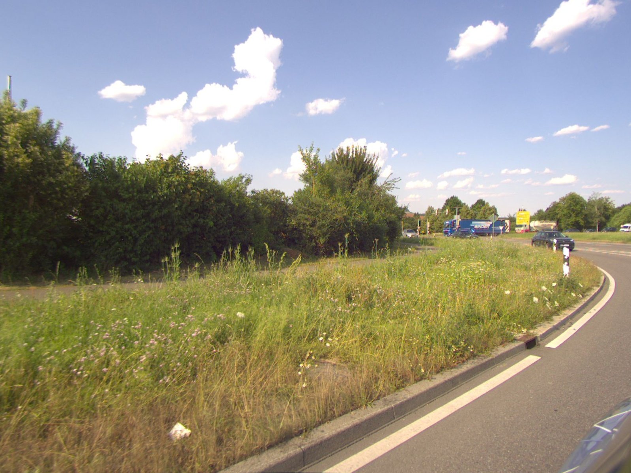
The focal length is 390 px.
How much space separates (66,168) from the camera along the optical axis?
8.63 meters

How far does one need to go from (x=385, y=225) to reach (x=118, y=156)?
51.8 feet

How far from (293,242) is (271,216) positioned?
1596 millimetres

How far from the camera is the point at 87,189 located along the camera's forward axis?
353 inches

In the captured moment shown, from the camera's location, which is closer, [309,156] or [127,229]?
[127,229]

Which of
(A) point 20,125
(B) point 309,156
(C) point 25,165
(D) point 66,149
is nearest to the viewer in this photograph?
(C) point 25,165

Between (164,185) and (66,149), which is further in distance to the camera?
(164,185)

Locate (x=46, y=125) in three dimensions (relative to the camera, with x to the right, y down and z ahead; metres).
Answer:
(-6.43, -2.55, 8.97)

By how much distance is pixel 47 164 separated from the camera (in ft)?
27.6

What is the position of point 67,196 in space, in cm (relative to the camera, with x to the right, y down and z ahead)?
(-558, -87, 847)

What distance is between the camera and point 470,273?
8.83 m

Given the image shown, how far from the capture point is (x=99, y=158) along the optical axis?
10098 millimetres

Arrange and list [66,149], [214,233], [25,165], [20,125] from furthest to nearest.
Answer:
[214,233] → [66,149] → [20,125] → [25,165]

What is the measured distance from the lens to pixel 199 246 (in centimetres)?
1281

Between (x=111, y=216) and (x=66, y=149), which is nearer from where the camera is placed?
(x=66, y=149)

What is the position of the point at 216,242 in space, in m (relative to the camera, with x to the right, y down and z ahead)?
(-3.38, 0.19, 13.13)

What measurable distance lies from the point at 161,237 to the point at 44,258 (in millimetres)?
2923

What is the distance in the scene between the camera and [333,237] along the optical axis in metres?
17.4

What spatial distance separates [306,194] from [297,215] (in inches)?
41.8

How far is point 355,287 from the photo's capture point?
604 centimetres

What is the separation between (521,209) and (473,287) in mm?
80366

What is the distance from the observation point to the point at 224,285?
6.06 meters

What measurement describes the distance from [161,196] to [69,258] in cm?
298
